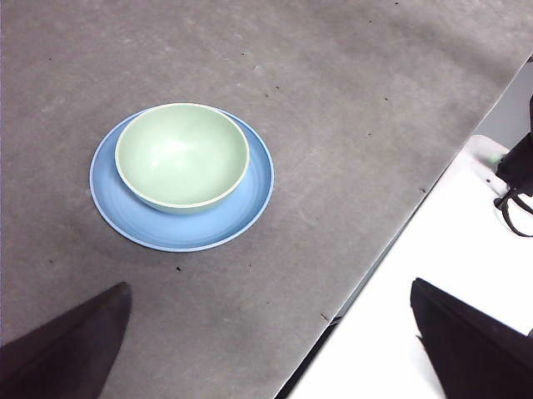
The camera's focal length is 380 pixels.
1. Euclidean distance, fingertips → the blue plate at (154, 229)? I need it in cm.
The blue plate at (154, 229) is 31 centimeters away.
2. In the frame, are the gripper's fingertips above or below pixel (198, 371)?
The gripper's fingertips appear above pixel (198, 371) in the frame.
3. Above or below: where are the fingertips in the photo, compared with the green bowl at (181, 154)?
The fingertips appear below the green bowl at (181, 154) in the photo.
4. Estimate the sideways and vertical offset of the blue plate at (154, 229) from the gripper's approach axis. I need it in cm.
Move the gripper 13 centimeters to the left and 10 centimeters down.
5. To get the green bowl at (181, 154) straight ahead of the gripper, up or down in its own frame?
To aim directly at the green bowl at (181, 154), the end effector must shift, in its own frame, down.
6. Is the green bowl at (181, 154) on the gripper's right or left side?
I'm going with left.
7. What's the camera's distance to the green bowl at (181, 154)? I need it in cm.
Its depth is about 46 centimeters.
